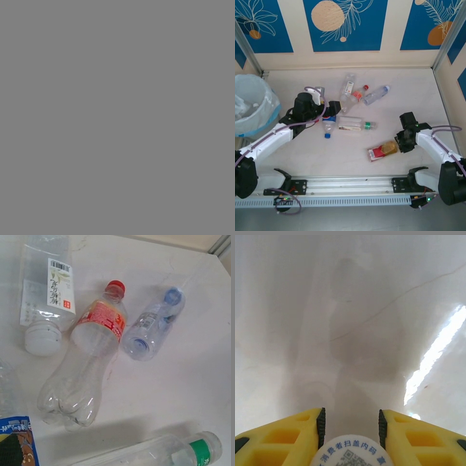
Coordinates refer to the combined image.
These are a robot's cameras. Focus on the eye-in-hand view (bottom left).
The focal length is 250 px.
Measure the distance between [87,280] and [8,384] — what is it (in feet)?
0.760

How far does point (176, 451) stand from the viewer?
0.866ft

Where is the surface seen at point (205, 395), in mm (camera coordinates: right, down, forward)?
(152, 76, 407)

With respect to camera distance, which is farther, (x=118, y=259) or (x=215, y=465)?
(x=118, y=259)

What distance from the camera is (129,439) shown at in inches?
12.20

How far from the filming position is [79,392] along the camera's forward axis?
24.8 centimetres

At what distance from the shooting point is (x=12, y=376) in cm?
28.0

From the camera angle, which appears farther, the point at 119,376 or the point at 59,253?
the point at 59,253

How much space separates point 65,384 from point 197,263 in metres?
0.554

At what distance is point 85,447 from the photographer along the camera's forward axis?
0.282 meters

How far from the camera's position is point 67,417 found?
0.249 metres

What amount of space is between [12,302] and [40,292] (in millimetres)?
54

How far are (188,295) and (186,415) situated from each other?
0.286 metres

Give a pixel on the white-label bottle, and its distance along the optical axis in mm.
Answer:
[44, 287], 314 mm

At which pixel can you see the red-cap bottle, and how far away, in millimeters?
(84,367), 271 millimeters

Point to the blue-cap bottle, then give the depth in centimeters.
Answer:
[152, 325], 35.8 centimeters

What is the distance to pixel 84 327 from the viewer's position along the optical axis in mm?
305

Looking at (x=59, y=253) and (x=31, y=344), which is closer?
(x=31, y=344)

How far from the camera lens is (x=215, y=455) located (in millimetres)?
299

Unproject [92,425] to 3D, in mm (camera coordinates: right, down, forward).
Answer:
(-28, 89, 299)
